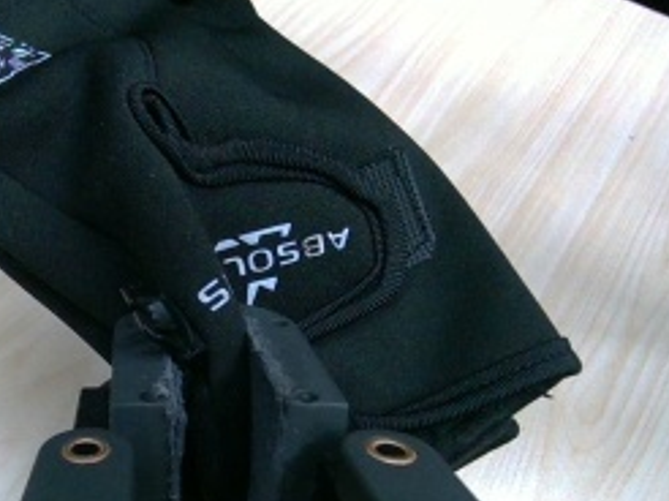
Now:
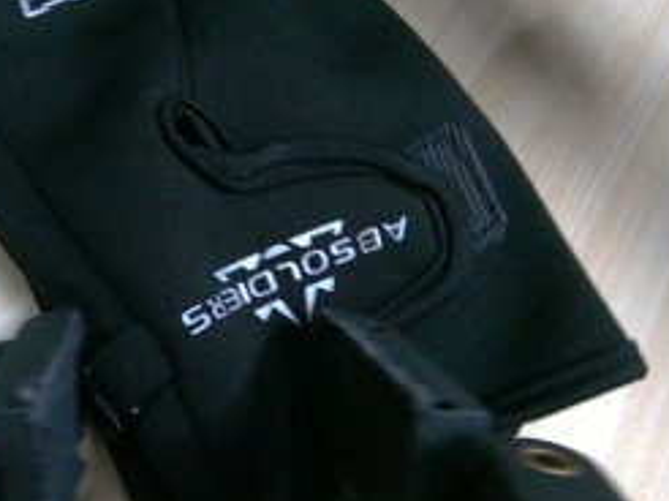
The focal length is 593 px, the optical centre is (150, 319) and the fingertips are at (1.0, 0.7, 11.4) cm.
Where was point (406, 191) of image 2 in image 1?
[350, 204]
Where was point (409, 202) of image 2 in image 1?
[351, 214]
